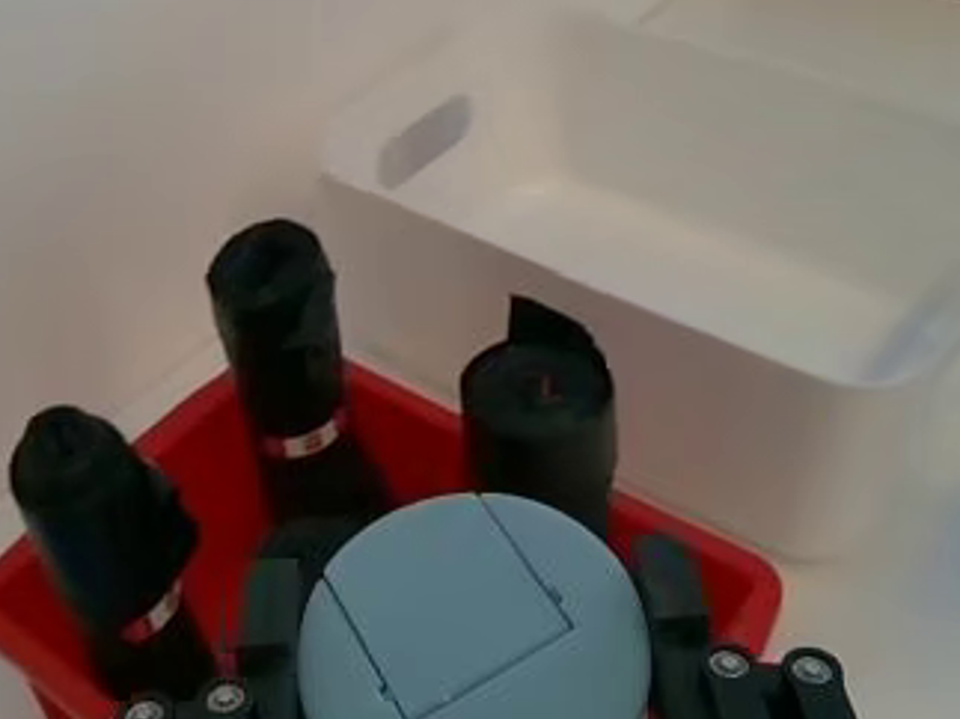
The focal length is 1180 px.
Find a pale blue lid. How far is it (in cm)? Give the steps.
Location: (474, 655)
Edge pixels: (299, 683), (649, 654)
Apparent size = sqrt((649 - 299)^2 + (683 - 654)^2) = 351 px
Actual size: about 5.0 cm
Distance = focal length * actual size / apparent size = 1180 * 5.0 / 351 = 16.8 cm
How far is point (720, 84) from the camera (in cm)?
60.8
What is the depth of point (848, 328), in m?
0.594
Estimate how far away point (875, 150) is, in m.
0.567
